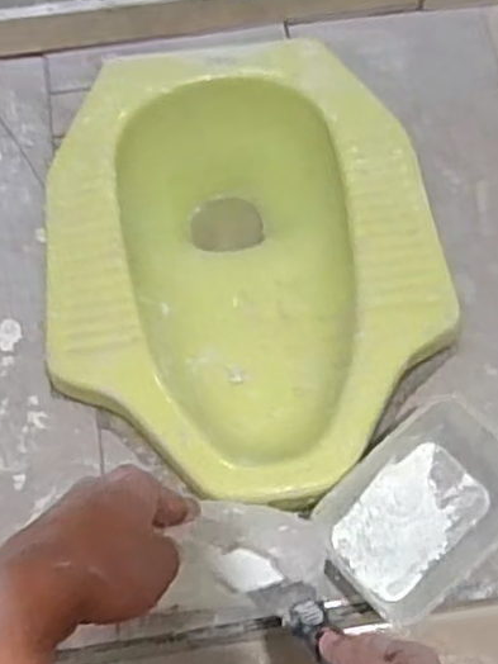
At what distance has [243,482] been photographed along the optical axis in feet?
2.21

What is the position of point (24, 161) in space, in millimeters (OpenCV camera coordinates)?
(-225, -169, 858)

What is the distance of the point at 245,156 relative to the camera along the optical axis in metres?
0.86

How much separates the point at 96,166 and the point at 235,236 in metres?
0.19

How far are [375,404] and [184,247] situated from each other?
0.28m

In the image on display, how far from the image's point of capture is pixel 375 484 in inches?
27.50

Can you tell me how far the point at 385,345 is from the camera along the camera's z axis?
72.3cm

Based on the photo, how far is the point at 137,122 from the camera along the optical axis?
81.3 cm

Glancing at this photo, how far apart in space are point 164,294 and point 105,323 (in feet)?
0.30

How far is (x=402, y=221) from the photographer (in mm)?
764

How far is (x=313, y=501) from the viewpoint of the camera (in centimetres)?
67.2

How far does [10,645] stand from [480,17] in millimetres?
813

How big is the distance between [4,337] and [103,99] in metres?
0.25

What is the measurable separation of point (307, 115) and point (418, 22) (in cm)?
18.1

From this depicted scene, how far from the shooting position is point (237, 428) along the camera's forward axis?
0.73 meters

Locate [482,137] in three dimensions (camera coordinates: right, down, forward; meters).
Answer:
(0.232, -0.191, 0.849)

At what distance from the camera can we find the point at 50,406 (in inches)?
29.78

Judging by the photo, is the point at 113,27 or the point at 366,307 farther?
the point at 113,27

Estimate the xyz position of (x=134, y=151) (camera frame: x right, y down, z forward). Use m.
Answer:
(-0.109, -0.171, 0.820)
